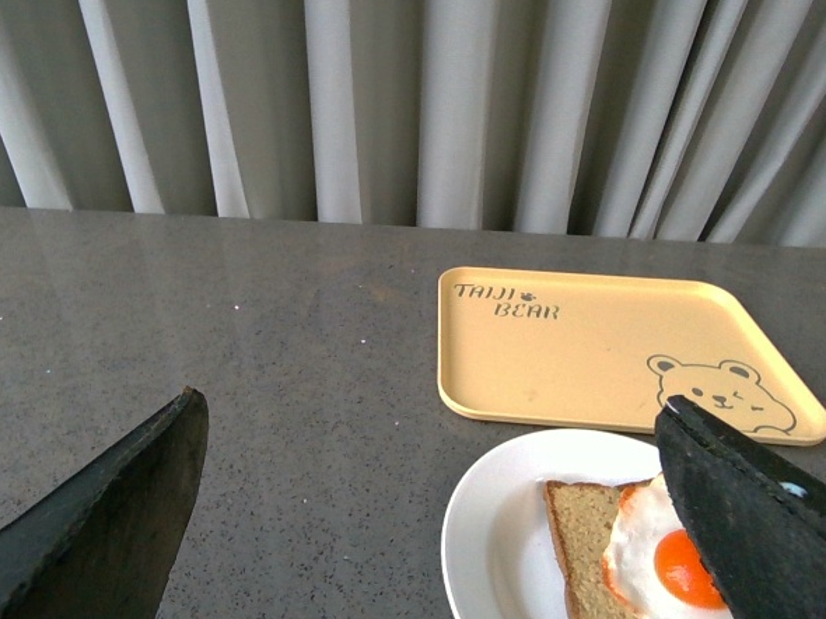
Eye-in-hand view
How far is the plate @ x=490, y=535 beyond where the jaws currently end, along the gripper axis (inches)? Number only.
5.6

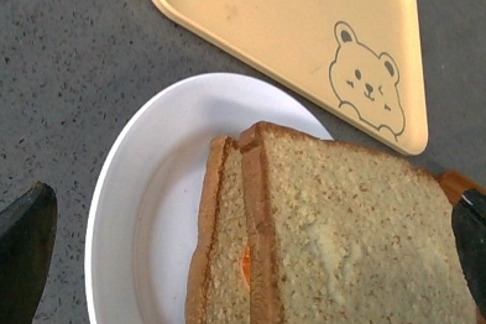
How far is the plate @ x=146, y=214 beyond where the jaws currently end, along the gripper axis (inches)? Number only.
4.3

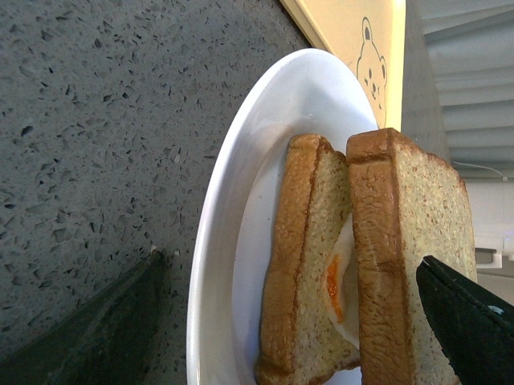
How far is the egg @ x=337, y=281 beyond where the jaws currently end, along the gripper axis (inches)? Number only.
1.4

